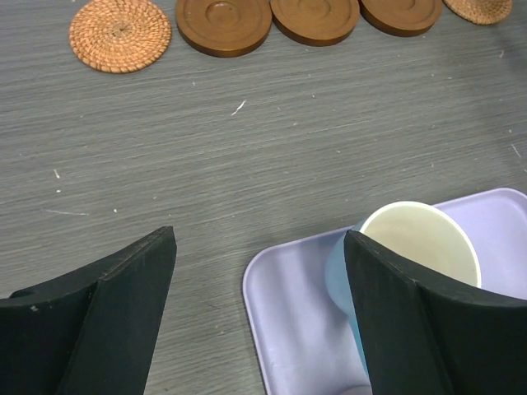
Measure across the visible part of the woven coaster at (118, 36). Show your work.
Physical span ~ 10.6 cm
Edge pixels: (69, 36), (170, 36)
Span in the image = 170 - 69 = 101 px
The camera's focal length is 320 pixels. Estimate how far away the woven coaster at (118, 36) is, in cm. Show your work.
Depth = focal length * physical span / span in the image = 320 * 10.6 / 101 = 33.6 cm
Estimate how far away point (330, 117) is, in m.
0.35
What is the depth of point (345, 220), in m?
0.31
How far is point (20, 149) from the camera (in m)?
0.30
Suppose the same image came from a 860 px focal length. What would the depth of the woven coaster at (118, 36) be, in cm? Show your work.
Depth = focal length * physical span / span in the image = 860 * 10.6 / 101 = 90.3 cm
